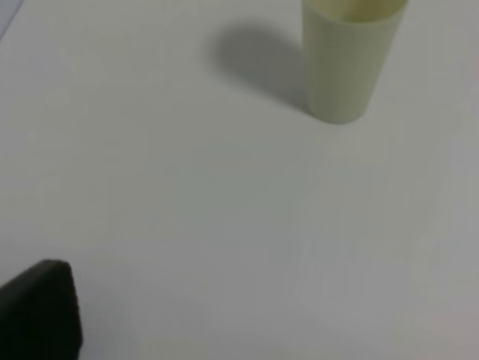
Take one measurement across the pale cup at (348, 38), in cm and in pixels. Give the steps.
Actual span ≈ 5.7 cm
Endpoints: (302, 21), (388, 53)
Span in pixels = √((388 − 302)² + (53 − 21)²) = 92 px
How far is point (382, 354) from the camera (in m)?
0.31
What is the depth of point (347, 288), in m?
0.33
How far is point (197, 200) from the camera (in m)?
0.37
